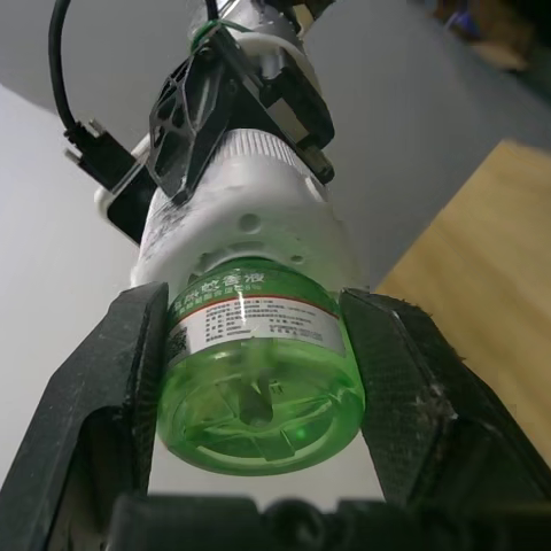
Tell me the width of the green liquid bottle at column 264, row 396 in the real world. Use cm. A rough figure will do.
Close to 4 centimetres.
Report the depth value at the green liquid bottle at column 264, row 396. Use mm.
Around 85 millimetres.
